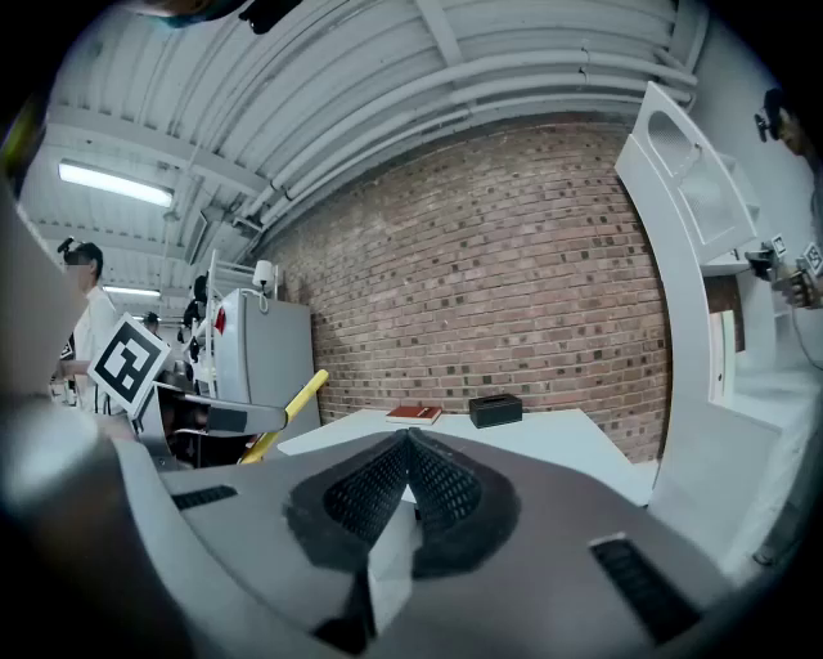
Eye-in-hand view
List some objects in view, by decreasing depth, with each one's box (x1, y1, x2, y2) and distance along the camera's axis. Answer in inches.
1. white lamp: [253, 260, 275, 288], 47.5 in
2. red-brown book: [386, 407, 442, 425], 35.6 in
3. black box: [469, 394, 522, 429], 28.0 in

